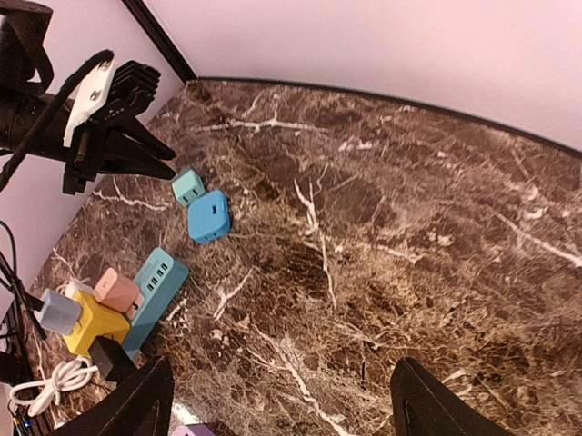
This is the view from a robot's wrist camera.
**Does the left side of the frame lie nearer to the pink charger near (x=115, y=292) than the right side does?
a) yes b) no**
a

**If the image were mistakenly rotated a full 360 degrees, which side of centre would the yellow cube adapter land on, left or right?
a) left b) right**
a

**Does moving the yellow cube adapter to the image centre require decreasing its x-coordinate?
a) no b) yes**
a

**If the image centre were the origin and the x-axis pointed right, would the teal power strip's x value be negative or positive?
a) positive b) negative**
b

